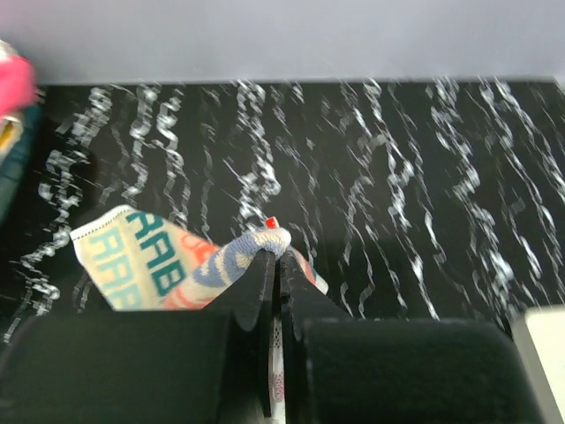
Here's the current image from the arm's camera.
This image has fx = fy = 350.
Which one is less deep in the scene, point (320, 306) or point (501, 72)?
Point (320, 306).
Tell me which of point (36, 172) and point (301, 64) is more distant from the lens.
Point (301, 64) sits farther back.
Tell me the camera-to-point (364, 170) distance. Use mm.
Point (364, 170) sits about 529 millimetres away.
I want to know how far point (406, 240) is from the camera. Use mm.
Depth: 487 millimetres.
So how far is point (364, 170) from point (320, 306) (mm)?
roughly 467 millimetres
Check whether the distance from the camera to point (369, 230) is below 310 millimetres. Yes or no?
no
